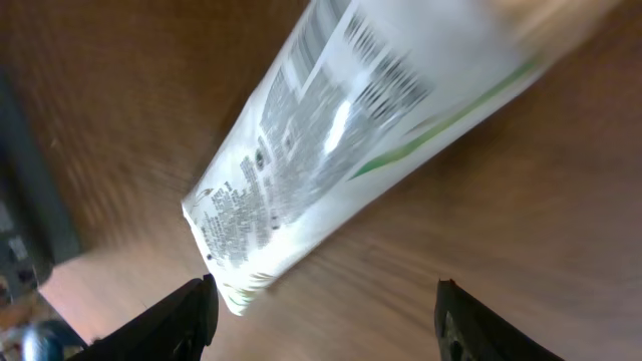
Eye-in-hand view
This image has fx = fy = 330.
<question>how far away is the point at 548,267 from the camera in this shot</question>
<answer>approx. 10.2 centimeters</answer>
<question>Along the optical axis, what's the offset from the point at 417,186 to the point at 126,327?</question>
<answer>approx. -5.2 centimeters</answer>
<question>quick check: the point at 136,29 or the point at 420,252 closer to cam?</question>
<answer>the point at 420,252</answer>
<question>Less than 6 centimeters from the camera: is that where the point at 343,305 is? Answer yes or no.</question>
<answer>no</answer>
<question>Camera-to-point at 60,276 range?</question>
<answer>approx. 48.5 centimeters</answer>
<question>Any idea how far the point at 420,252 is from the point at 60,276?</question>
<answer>approx. 57.1 centimeters</answer>
